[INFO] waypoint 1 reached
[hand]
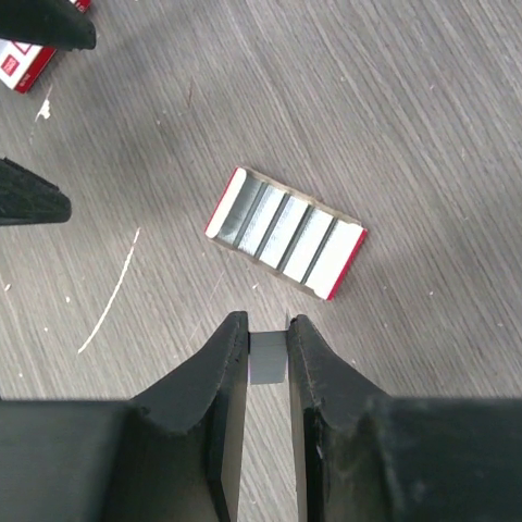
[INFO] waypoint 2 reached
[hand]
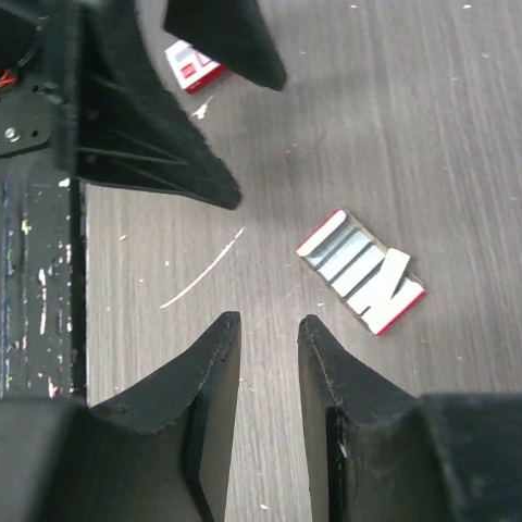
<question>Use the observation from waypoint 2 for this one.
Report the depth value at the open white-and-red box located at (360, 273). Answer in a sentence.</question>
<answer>The camera is 28.4 cm from the open white-and-red box located at (360, 273).</answer>
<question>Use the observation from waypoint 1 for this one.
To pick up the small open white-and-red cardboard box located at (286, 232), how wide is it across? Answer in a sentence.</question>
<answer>It measures about 4.1 cm.</answer>
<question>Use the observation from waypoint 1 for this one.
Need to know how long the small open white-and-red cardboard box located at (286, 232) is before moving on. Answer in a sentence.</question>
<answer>I'd say 7.2 cm.</answer>
